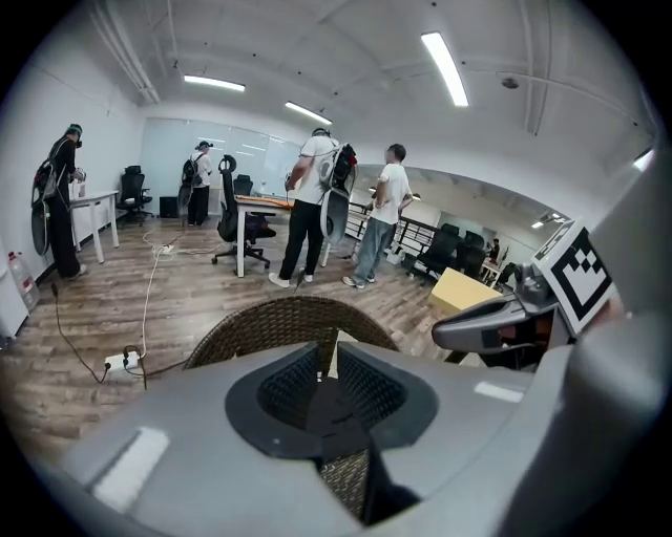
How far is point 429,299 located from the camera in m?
0.498

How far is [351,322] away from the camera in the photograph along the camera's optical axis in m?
0.433

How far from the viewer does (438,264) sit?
2.379 m

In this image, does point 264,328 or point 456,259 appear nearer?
point 264,328

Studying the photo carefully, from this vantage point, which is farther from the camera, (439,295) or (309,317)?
(439,295)

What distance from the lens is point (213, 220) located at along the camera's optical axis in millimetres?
3041

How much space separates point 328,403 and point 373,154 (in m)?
5.013

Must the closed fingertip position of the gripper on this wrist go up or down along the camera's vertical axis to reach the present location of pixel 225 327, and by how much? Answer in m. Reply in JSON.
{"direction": "down", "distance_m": 0.074}

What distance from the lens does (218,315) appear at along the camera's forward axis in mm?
1014

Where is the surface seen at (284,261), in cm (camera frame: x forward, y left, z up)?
(152.0, 48.1, 3.6)

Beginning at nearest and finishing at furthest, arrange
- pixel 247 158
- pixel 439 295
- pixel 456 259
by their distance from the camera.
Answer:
1. pixel 439 295
2. pixel 456 259
3. pixel 247 158

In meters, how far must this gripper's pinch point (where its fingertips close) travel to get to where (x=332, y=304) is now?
0.318

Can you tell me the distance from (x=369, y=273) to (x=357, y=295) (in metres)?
0.440

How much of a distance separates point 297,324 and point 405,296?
6.508 feet

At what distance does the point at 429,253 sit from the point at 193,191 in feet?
15.293

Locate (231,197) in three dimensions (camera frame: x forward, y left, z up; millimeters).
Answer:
(1271, 950, 637)

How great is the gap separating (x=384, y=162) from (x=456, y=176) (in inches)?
71.51

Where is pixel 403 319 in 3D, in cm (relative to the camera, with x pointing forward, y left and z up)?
(154.3, -75.2, -57.6)

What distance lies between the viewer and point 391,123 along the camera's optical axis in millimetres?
3180

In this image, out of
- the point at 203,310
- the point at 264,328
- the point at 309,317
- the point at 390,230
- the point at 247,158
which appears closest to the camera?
the point at 264,328

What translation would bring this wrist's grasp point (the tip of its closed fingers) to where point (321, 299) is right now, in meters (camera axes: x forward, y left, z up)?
(0.304, 0.037, -0.038)

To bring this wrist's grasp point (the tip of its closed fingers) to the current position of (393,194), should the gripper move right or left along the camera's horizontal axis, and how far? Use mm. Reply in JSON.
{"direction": "right", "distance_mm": 634}

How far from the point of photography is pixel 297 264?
2105 millimetres

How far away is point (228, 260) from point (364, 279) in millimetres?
1689

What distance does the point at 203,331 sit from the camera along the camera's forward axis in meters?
0.843

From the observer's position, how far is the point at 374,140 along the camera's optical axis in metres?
3.667
